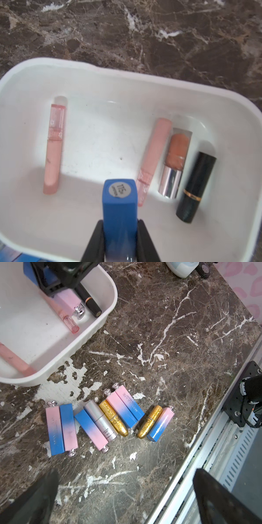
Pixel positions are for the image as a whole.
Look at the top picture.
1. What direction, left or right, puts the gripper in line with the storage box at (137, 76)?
Right.
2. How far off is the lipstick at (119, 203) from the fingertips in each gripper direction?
0 mm left, 24 mm up and 11 mm back.
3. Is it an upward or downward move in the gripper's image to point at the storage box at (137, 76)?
Up.
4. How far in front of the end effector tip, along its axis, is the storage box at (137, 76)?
~63 mm.
